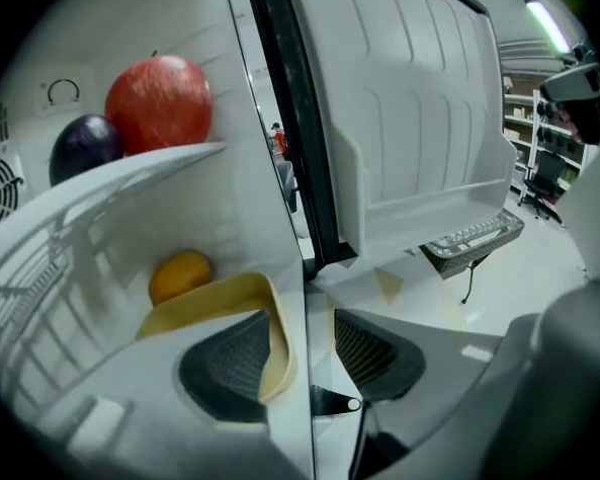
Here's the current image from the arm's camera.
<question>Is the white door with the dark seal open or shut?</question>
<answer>Open</answer>
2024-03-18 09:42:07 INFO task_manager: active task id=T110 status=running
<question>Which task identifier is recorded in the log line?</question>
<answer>T110</answer>
<question>What depth does the camera see the surface at x=364, y=157 at? Reply in plain English.</question>
<answer>Somewhere near 0.151 meters.</answer>
<question>Roughly how far is the spot at x=180, y=274 from the shallow yellow container at x=221, y=297 in the actual scene? Reply in plain English.</question>
<answer>About 0.072 meters apart.</answer>
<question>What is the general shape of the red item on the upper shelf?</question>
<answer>Round</answer>
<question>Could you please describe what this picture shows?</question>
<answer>A gripper reaches into a white, refrigerator-like compartment that holds red, dark purple and orange produce-like items and a yellow tray, with a room containing shelves and a chair in the background.</answer>
